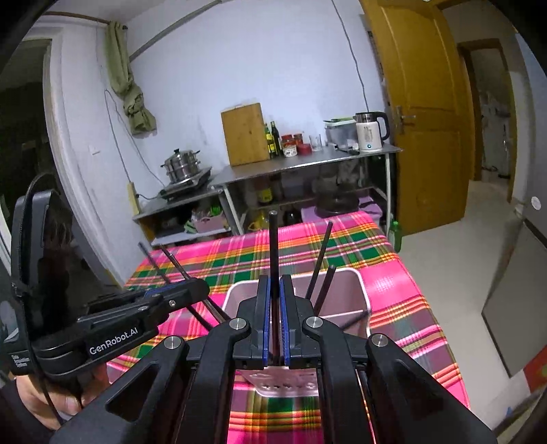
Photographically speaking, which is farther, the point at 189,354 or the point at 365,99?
the point at 365,99

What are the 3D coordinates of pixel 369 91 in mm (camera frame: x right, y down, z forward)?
(747, -1068, 1238)

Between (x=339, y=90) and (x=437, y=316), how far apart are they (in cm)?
162.8

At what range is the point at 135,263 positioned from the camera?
4.190ft

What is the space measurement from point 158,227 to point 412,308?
5.428ft

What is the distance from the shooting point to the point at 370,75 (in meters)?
1.16

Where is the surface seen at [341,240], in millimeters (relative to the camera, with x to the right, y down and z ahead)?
(167, 28, 494)

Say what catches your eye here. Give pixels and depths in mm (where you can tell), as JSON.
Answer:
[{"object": "holder", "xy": [345, 290], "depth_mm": 227}, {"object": "black chopstick", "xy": [272, 246]}]

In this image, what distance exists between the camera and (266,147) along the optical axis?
1.44 m

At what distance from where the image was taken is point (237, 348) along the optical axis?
67 millimetres

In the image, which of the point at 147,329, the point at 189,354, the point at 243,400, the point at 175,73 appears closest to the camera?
the point at 189,354

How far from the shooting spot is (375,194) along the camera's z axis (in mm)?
1415

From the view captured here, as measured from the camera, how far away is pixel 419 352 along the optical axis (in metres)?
0.20

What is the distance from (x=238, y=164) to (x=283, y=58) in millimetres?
915

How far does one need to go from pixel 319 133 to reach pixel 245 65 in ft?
2.57

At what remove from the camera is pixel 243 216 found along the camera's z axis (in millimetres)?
1488

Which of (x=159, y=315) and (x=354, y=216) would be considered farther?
(x=354, y=216)

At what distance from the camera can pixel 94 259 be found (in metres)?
1.47
